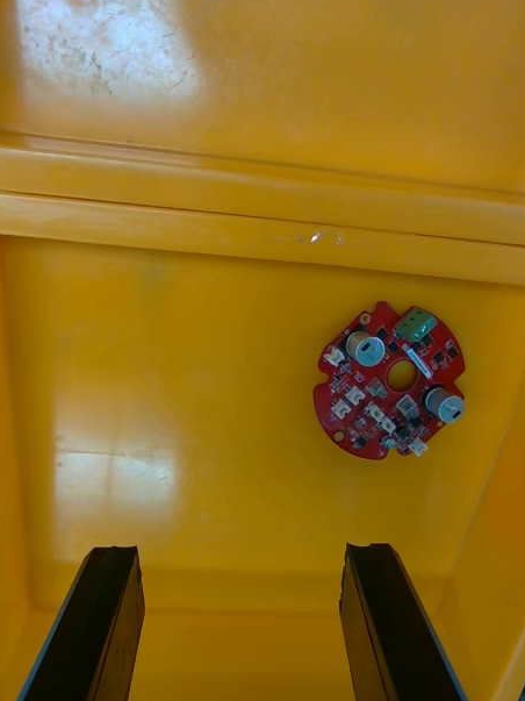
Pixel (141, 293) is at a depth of 238 millimetres.
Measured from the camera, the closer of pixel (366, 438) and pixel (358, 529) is pixel (366, 438).
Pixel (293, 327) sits 252 millimetres from the camera.
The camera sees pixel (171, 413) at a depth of 266 millimetres.
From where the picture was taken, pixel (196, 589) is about 322 millimetres away.
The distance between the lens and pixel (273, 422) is 274 millimetres.
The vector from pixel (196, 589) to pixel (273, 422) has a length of 145 millimetres.
